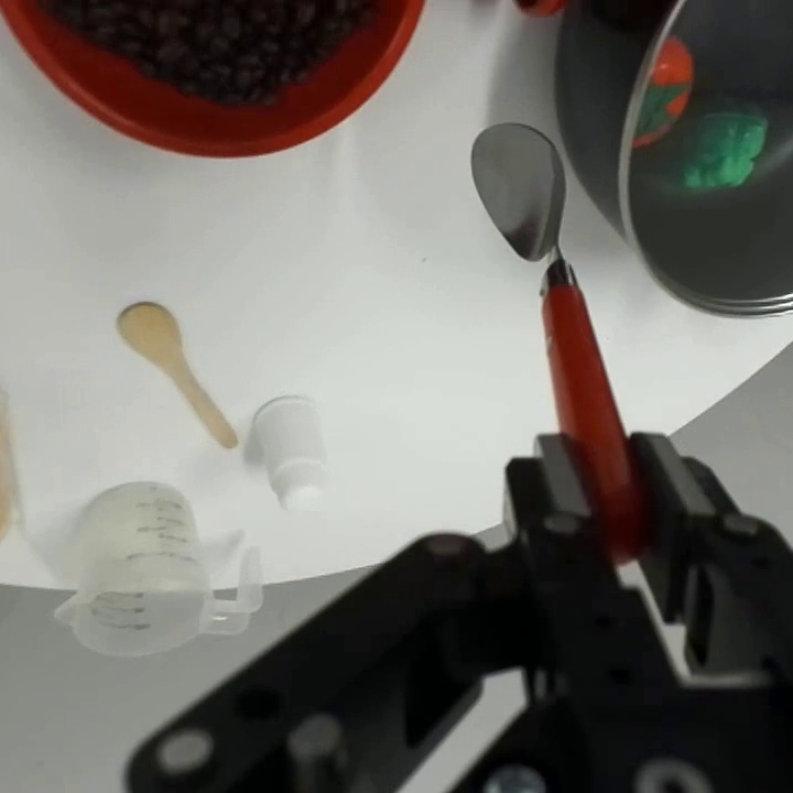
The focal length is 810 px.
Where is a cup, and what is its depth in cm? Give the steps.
Pixel: (144, 604)
Endpoints: (145, 654), (187, 501)
Span in the image = sqrt((187 - 145)^2 + (654 - 501)^2) = 159 px
True span: about 10.0 cm
Distance from the camera = focal length * true span / span in the image = 810 * 10.0 / 159 = 50.9 cm
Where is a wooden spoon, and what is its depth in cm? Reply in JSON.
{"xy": [149, 328], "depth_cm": 45.2}
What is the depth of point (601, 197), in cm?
39.4
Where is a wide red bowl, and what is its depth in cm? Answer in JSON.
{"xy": [198, 128], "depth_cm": 33.5}
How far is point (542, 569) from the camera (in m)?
0.114
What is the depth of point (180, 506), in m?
0.537
